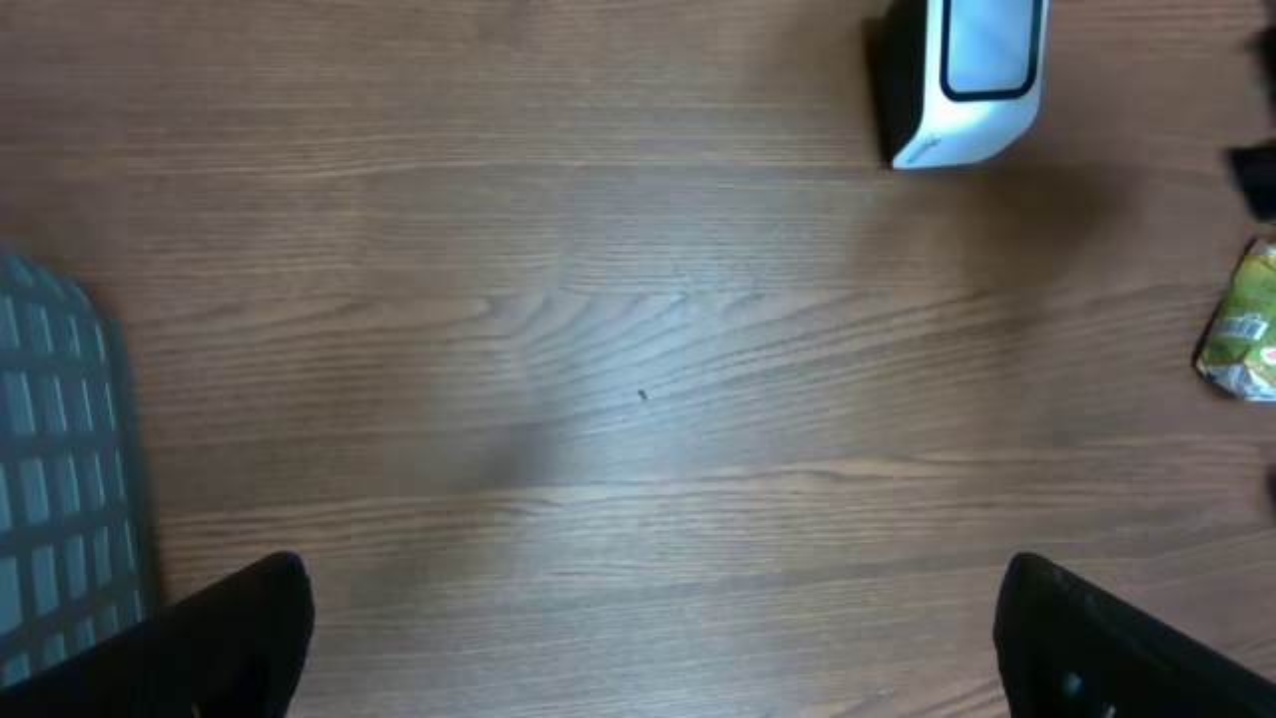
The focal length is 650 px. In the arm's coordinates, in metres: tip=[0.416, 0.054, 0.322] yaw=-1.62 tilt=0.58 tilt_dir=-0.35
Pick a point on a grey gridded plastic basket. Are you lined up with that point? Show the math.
Grey gridded plastic basket: at (76, 565)
Spot straight below the gripper: (539, 461)
Offset right in the image ≈ -0.205 m
Offset up in the image ≈ -0.041 m
Image right, in the arm's axes = (cos(yaw), sin(yaw)) = (cos(-1.62), sin(-1.62)) = (-0.049, -0.999)
Image up, in the arm's axes = (-sin(yaw), cos(yaw)) = (0.999, -0.049)
Move = offset right × image right + offset up × image up = -0.205 × (-0.049, -0.999) + (-0.041) × (0.999, -0.049) = (-0.031, 0.207) m
New position = tip + move = (0.416, 0.054) + (-0.031, 0.207) = (0.385, 0.261) m
Length of the move = √((-0.031)² + 0.207²) = 0.209 m
Lined up (within 0.02 m)? 0.209 ≥ 0.02, so no
